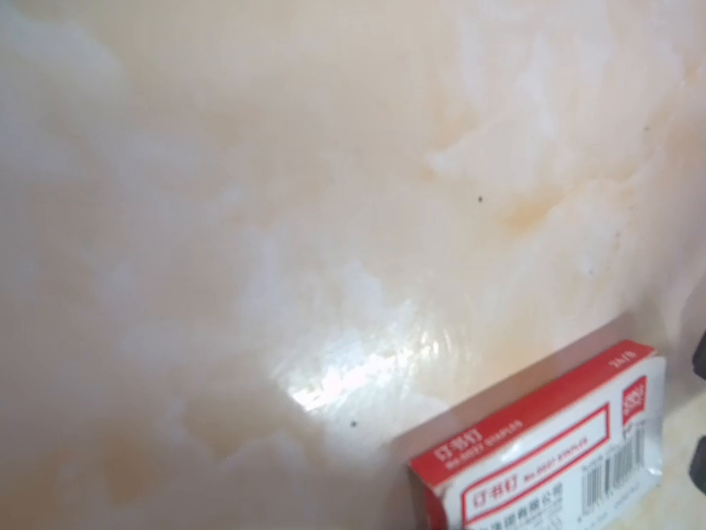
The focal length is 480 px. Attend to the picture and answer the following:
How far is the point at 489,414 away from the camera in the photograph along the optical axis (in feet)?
0.33

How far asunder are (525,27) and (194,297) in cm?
7.2

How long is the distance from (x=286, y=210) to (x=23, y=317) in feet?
0.11

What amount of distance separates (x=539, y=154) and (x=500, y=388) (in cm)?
4.8

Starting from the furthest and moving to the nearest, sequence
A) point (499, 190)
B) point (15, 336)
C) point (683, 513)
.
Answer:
point (683, 513) > point (499, 190) > point (15, 336)

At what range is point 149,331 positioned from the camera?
7.0 centimetres

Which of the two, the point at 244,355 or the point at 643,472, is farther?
the point at 643,472

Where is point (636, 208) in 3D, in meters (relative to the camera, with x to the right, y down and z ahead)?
(0.071, -0.013, 0.109)

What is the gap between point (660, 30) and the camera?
0.10 metres

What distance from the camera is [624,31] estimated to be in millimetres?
97

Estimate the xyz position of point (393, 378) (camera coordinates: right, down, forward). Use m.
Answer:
(0.008, 0.020, 0.088)

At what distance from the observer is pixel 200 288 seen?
0.07 m

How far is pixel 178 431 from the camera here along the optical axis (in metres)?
0.07

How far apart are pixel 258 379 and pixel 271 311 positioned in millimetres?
10

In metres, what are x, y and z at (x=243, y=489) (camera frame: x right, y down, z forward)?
(-0.016, 0.033, 0.079)

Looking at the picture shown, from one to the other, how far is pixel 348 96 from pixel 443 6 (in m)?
0.02

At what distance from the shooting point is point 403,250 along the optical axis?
84 mm

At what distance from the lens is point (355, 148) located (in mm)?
77

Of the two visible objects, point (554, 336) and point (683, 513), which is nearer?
point (554, 336)

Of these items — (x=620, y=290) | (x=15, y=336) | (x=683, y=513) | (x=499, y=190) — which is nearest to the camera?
(x=15, y=336)

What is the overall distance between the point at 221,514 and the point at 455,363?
47 millimetres

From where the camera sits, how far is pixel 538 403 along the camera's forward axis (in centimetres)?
9.9

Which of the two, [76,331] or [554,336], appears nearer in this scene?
[76,331]
